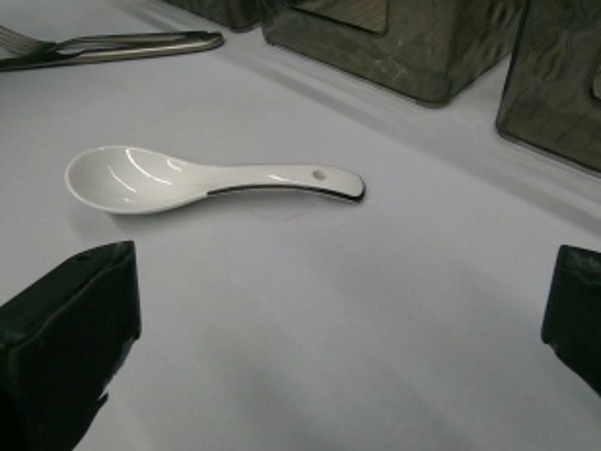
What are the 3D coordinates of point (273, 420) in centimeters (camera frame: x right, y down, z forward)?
(-0.8, 6.0, 13.0)

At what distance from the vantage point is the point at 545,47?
0.545ft

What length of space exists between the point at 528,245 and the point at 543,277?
14 mm

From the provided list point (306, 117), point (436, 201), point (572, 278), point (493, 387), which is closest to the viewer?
point (572, 278)

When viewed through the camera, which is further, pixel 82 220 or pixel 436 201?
pixel 82 220

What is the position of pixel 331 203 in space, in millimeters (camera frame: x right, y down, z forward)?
(14, -10, 186)

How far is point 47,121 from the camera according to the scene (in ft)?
0.887

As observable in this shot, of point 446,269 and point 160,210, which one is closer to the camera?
point 446,269

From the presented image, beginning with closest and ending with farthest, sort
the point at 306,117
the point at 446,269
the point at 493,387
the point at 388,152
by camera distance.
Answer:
the point at 493,387
the point at 446,269
the point at 388,152
the point at 306,117

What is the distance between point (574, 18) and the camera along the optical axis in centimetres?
15.3

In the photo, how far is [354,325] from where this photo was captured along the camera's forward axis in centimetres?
14.7

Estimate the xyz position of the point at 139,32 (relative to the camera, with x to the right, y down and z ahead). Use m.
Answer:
(-0.132, -0.159, 0.343)

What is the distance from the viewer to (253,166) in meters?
0.196

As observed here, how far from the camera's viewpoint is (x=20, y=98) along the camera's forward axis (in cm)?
29.6

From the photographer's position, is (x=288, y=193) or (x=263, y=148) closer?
(x=288, y=193)

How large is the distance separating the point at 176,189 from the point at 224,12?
0.178 m

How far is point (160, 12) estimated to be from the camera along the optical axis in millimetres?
363

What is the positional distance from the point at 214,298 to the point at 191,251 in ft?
0.090

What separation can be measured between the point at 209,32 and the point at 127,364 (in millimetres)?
252

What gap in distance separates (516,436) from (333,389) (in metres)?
0.053

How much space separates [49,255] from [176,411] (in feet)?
0.339

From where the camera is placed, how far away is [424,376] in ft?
0.433

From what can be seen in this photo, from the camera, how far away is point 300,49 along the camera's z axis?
27.4cm
